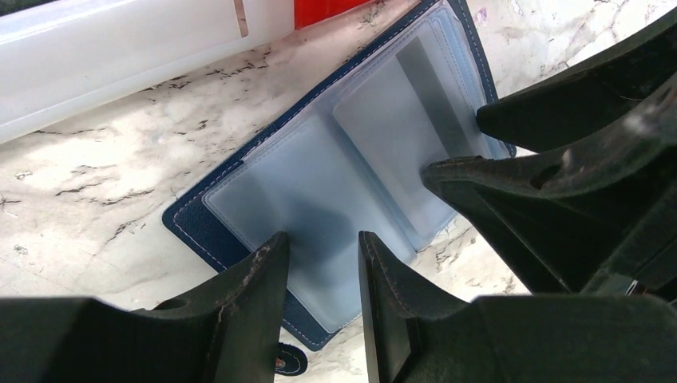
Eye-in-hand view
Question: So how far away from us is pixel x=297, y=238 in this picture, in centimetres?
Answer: 15.9

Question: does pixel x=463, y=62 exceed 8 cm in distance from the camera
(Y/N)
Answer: Y

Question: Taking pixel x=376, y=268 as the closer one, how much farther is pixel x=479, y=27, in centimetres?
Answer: 6.9

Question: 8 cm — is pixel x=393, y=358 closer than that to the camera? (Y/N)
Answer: Y

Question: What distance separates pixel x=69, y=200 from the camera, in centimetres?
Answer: 12.0

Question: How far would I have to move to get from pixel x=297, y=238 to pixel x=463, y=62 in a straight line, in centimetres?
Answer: 11.8

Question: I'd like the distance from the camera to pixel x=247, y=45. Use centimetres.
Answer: 10.2

